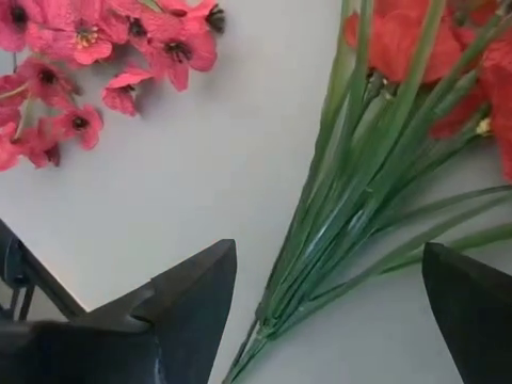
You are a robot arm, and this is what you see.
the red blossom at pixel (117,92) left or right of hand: Left.
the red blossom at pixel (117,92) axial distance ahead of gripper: 7.0 centimetres.
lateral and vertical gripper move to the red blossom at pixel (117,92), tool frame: 9.6 centimetres left; 4.4 centimetres up.
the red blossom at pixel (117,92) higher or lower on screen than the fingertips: Higher.
